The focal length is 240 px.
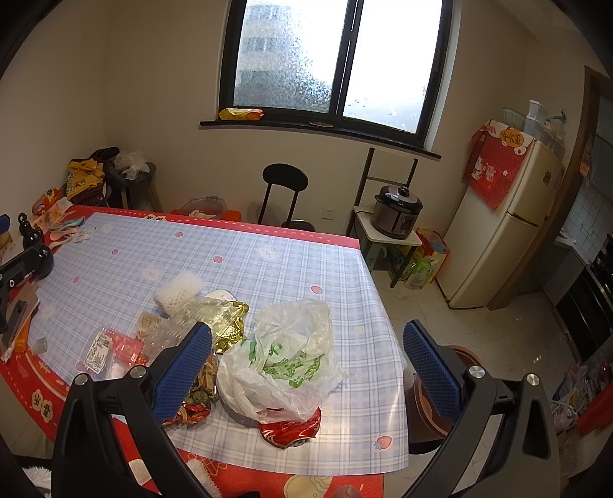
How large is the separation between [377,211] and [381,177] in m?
0.314

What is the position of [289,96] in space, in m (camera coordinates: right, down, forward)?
(-0.098, -0.970, 1.209)

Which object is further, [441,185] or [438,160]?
[441,185]

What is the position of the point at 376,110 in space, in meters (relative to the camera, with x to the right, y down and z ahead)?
(0.476, -0.960, 1.308)

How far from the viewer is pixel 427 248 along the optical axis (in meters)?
1.592

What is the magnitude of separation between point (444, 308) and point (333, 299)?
1.424 meters

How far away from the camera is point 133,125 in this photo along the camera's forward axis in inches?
40.83

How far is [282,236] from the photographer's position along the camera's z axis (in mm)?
707

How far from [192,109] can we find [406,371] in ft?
5.047

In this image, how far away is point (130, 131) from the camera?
105.4cm

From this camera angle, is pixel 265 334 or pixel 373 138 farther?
pixel 373 138

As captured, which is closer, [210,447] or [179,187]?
[210,447]

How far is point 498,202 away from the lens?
1.063 meters

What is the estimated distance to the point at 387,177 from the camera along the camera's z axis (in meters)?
1.475

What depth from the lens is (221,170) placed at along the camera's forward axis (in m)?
1.343

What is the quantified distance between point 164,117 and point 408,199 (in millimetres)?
1541

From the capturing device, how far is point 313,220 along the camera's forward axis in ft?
5.505

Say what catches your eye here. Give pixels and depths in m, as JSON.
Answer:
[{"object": "table", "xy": [114, 268], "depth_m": 0.501}]
